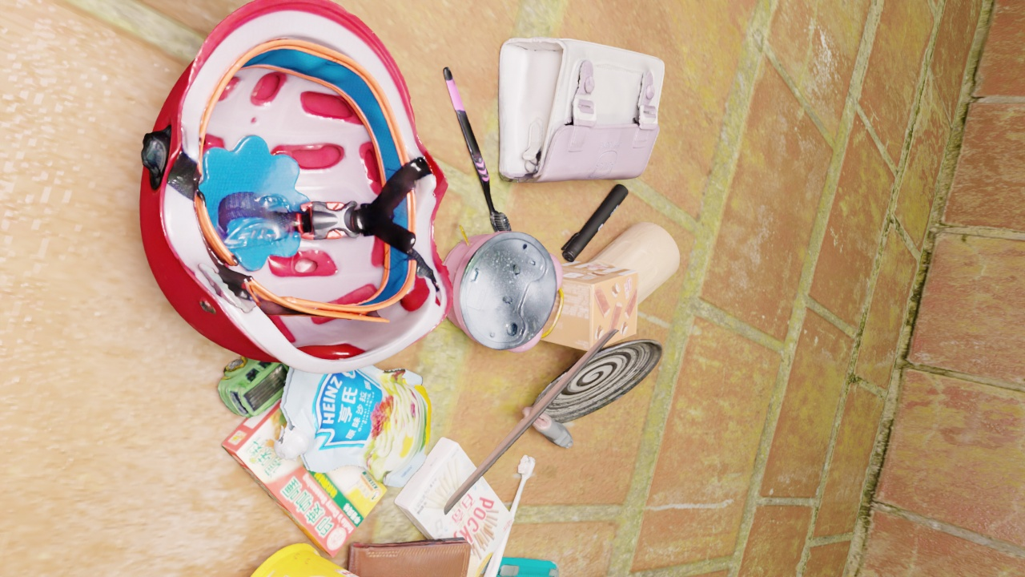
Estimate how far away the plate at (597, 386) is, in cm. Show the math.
Opposite edges: (556, 421), (651, 339)
Real size across the view ≈ 15.0 cm
Size in the image = √((651 − 556)² + (421 − 339)²) = 125 px
Focal length ≈ 730 px
Distance from the camera = focal length × real size / size in the image = 730 × 15.0 / 125 = 87.6 cm
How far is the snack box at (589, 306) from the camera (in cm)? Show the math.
Opposite edges: (545, 327), (637, 327)
Real size across the view ≈ 10.6 cm
Size in the image = 637 − 545 = 92 px
Distance from the camera = focal length × real size / size in the image = 730 × 10.6 / 92 = 84.1 cm
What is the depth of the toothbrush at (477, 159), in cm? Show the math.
Opposite edges: (442, 70), (504, 231)
Real size across the view ≈ 17.1 cm
Size in the image = √((504 − 442)² + (231 − 70)²) = 173 px
Distance from the camera = focal length × real size / size in the image = 730 × 17.1 / 173 = 72.2 cm
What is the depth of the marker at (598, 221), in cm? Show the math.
Opposite edges: (624, 185), (564, 258)
Real size across the view ≈ 11.6 cm
Size in the image = √((624 − 564)² + (258 − 185)²) = 94 px
Distance from the camera = focal length × real size / size in the image = 730 × 11.6 / 94 = 90.1 cm
